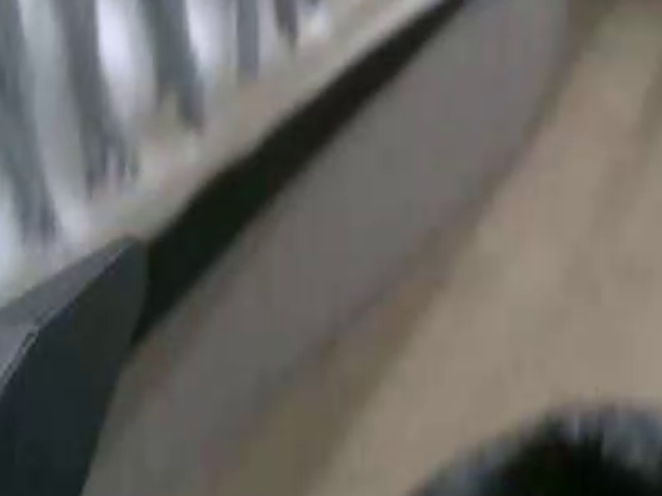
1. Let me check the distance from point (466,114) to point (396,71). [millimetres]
198
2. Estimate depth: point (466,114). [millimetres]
893
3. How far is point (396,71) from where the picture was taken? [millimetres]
718
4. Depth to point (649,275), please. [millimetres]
860
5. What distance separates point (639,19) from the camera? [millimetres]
1349
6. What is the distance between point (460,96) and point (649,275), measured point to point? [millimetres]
252
